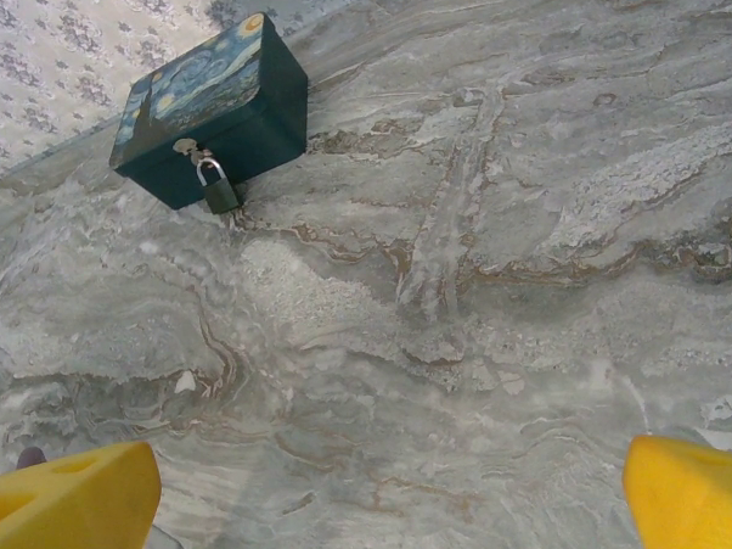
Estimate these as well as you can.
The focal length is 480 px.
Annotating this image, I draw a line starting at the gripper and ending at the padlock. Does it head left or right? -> left
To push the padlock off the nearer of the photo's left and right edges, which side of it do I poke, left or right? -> right
